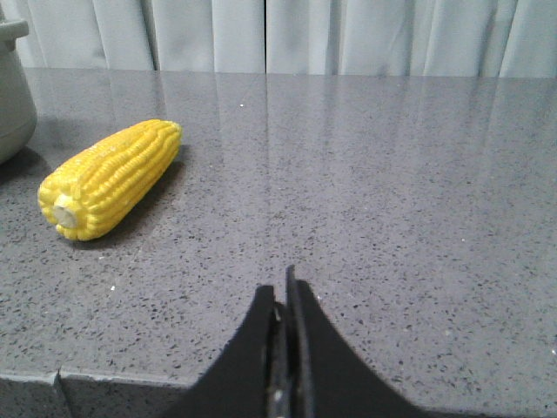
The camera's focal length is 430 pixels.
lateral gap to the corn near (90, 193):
left by 12 centimetres
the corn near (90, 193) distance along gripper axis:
15 centimetres
